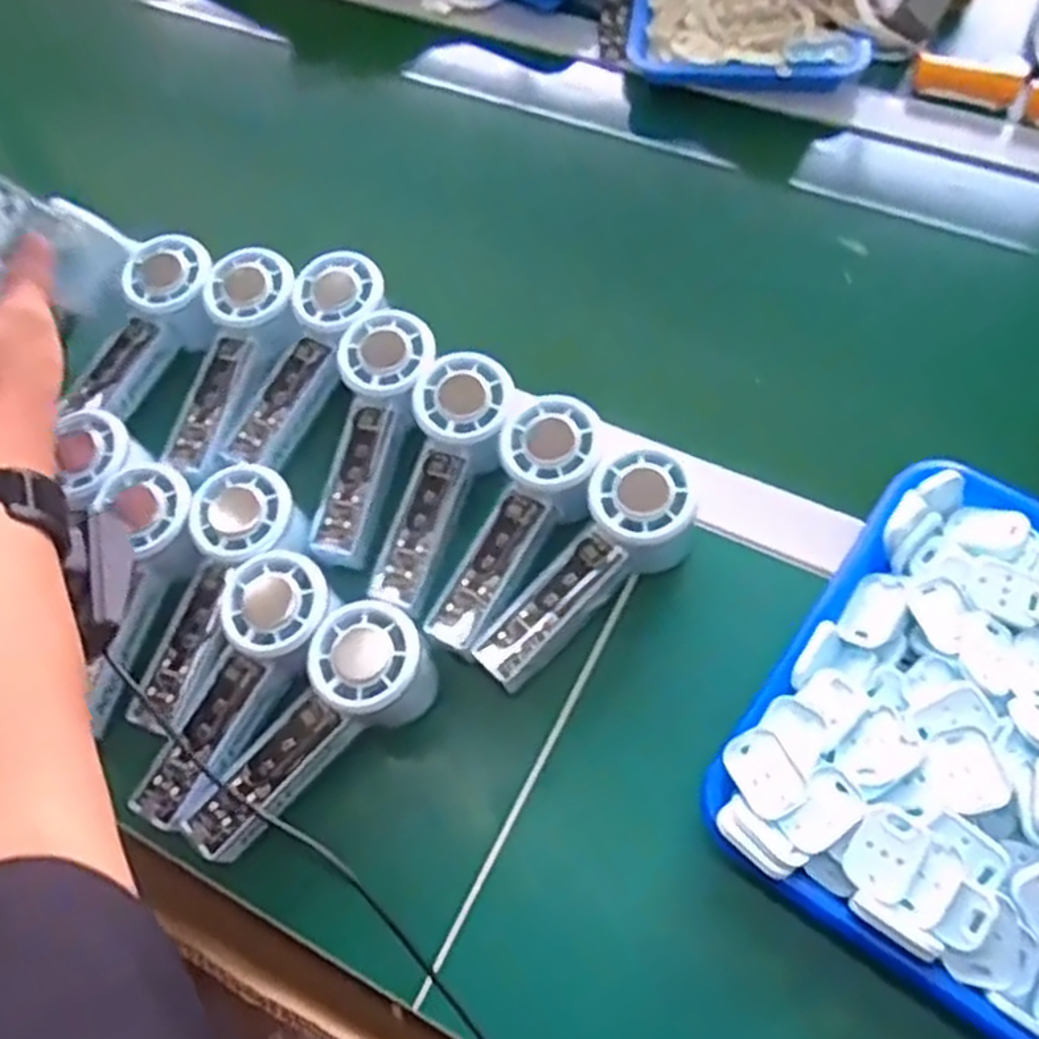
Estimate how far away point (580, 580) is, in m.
0.489
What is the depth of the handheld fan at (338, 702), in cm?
48.9
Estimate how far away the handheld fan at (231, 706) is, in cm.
49.5
